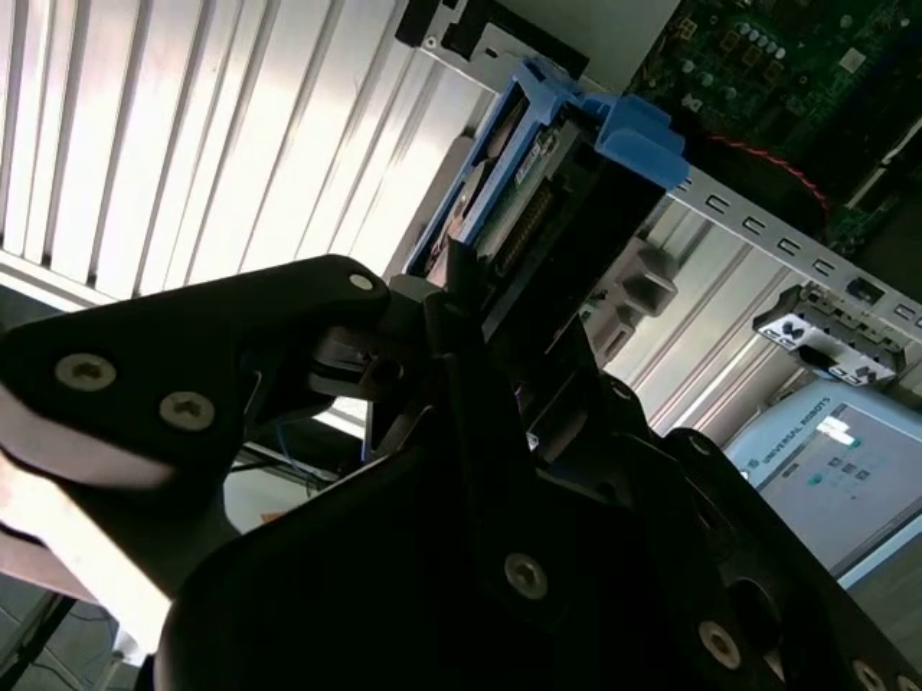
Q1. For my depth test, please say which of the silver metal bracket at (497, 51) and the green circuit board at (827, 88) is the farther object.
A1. green circuit board

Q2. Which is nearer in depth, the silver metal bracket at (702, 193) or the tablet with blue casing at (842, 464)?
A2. silver metal bracket

